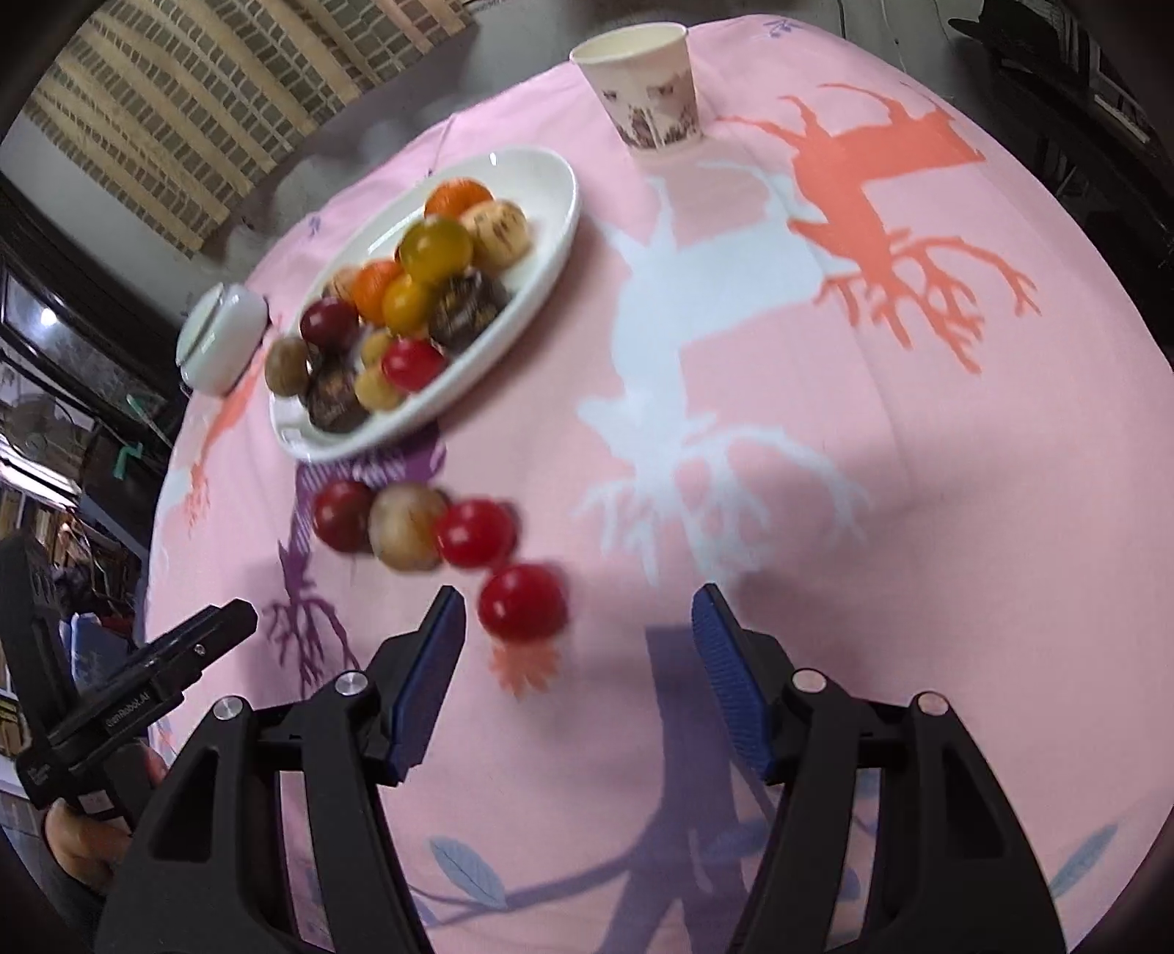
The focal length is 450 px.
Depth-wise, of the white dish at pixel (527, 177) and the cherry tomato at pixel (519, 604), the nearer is the cherry tomato.
